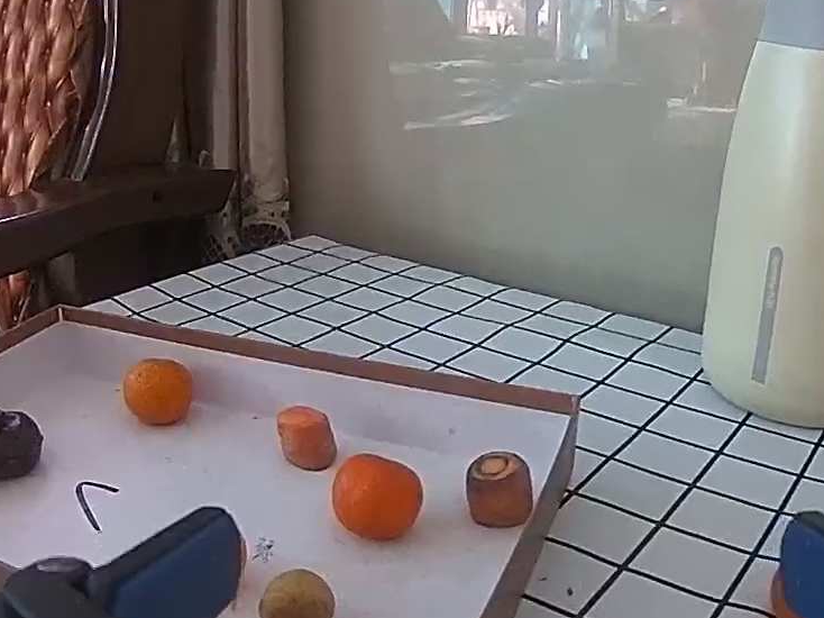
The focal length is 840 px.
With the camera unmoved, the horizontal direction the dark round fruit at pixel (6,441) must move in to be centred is right.
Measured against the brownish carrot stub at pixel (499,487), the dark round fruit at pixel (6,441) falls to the left in the image.
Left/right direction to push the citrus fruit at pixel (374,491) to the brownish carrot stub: right.
